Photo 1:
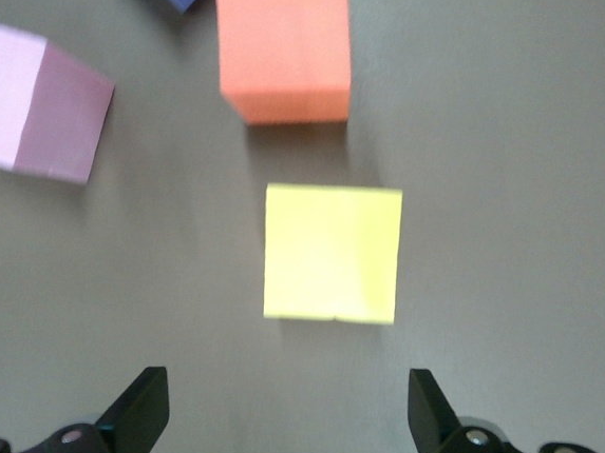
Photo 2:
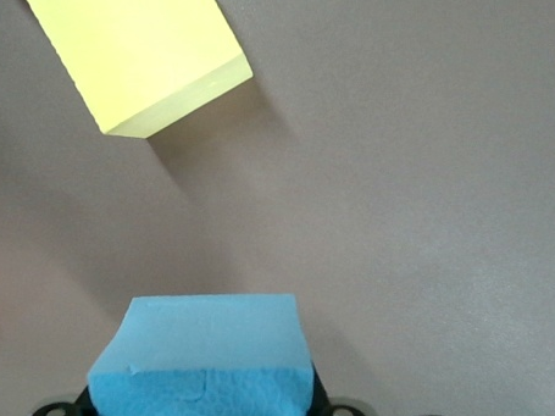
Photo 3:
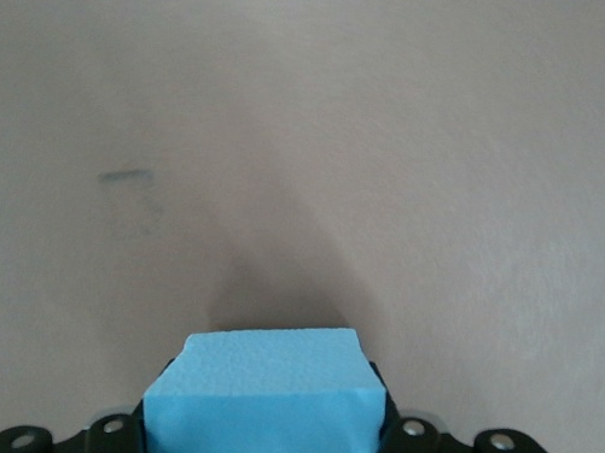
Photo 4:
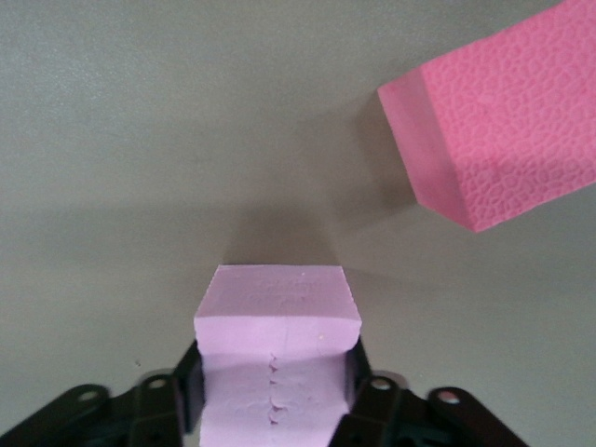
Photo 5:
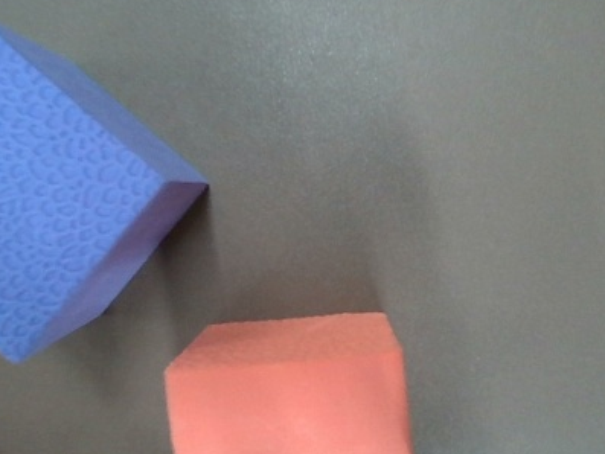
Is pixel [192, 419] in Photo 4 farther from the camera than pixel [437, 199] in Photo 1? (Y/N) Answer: N
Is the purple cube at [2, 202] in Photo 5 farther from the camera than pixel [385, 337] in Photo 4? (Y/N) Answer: N
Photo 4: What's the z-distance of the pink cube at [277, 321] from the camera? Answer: 0.130 metres
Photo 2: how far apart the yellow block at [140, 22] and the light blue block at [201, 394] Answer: 0.129 metres
